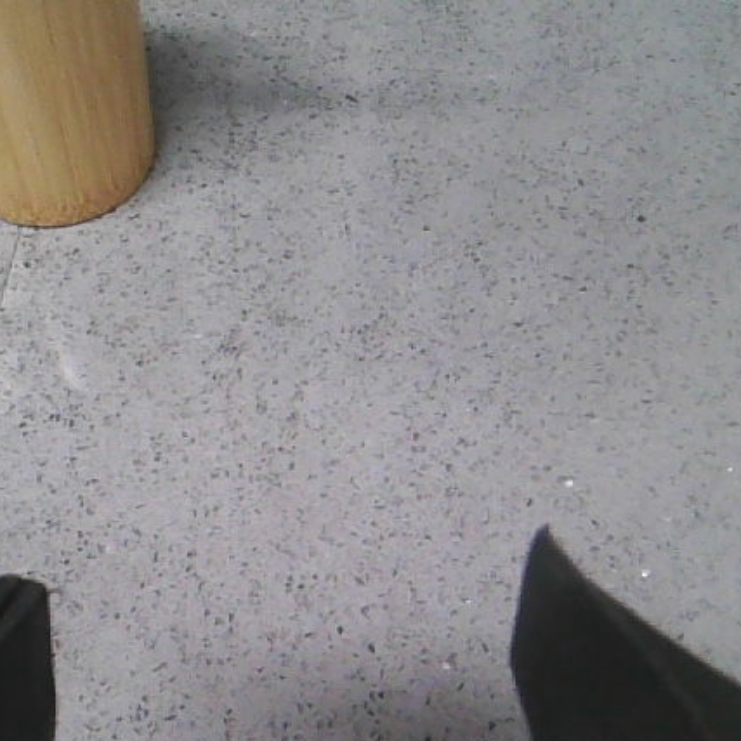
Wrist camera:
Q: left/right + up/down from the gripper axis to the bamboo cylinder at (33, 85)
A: Go 3 in left and 3 in up.
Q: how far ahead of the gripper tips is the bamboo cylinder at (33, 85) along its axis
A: Close to 8 in.
